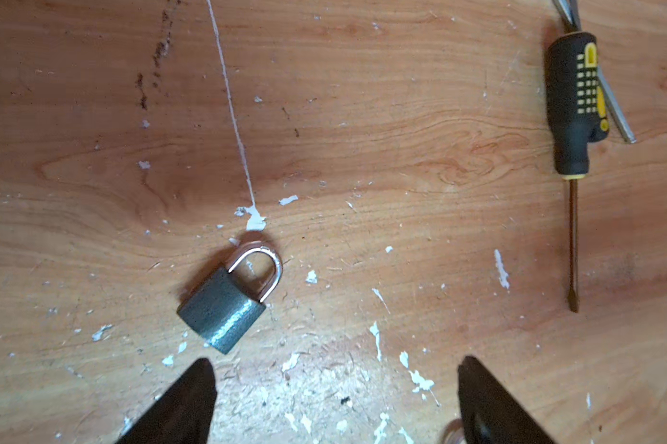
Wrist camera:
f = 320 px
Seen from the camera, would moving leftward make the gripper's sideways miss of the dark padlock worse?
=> No.
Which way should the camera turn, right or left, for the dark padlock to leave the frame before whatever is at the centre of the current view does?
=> Right.
